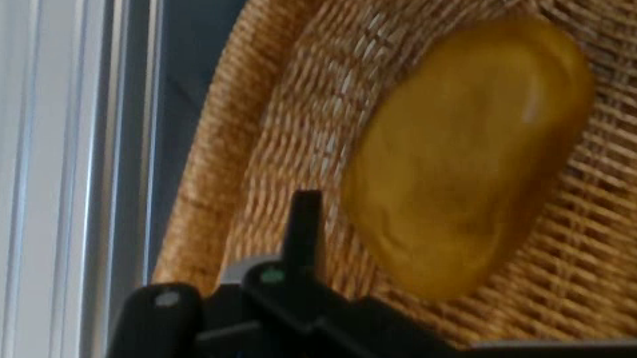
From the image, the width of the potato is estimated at 56mm.
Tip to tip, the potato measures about 87mm.
